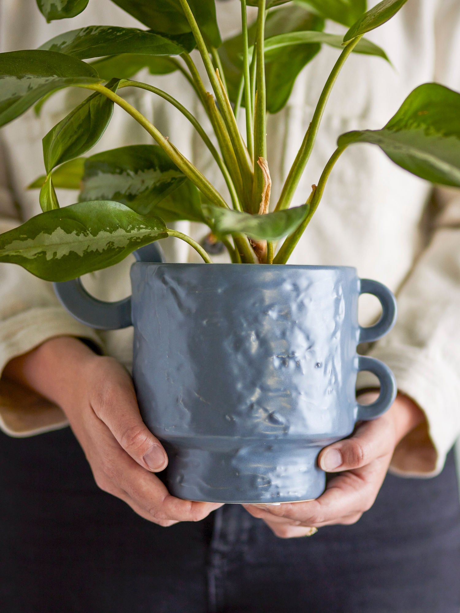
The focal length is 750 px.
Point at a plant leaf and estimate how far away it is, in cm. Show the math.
Position in the image: (114, 43)
Edges: (41, 45), (193, 43)
Size in pixels = sqrt((193 - 41)^2 + (45 - 43)^2) = 152 px
True size: about 9.4 cm
Distance = focal length * true size / size in pixels = 750 * 9.4 / 152 = 46.4 cm
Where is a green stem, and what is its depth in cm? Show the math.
Position in the image: (311, 131)
Edges: (279, 210), (358, 36)
Size in pixels = sqrt((358 - 279)^2 + (210 - 36)^2) = 191 px
True size: about 12.2 cm
Distance = focal length * true size / size in pixels = 750 * 12.2 / 191 = 47.9 cm
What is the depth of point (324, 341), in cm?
46.7
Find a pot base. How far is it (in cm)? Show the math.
Position in the image: (244, 471)
Edges: (166, 469), (324, 474)
Size in pixels = sqrt((324 - 166)^2 + (474 - 469)^2) = 158 px
True size: about 10.1 cm
Distance = focal length * true size / size in pixels = 750 * 10.1 / 158 = 47.9 cm
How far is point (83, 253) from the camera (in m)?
0.436
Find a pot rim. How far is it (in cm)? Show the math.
Position in the image: (246, 265)
Edges: (133, 263), (356, 269)
Size in pixels = sqrt((356 - 133)^2 + (269 - 263)^2) = 223 px
True size: about 13.5 cm
Distance = focal length * true size / size in pixels = 750 * 13.5 / 223 = 45.4 cm
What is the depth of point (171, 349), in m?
0.464
